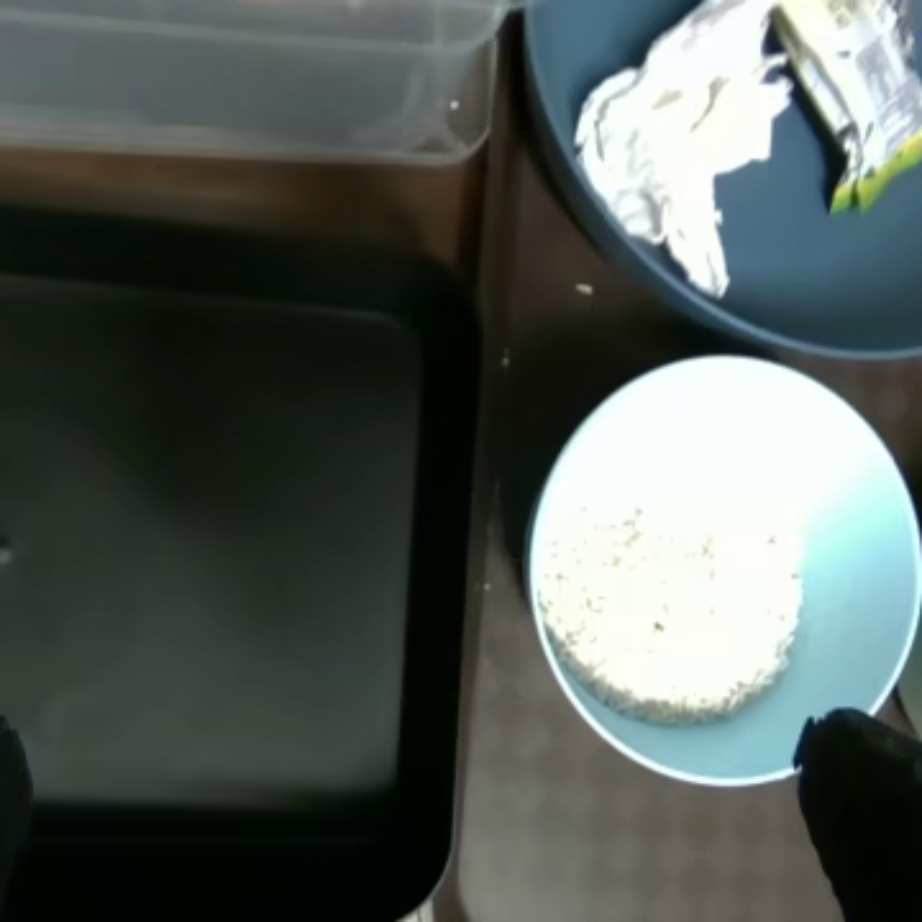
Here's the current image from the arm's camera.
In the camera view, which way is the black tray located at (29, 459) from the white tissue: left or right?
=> Left.
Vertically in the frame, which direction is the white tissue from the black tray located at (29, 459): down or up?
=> Up.
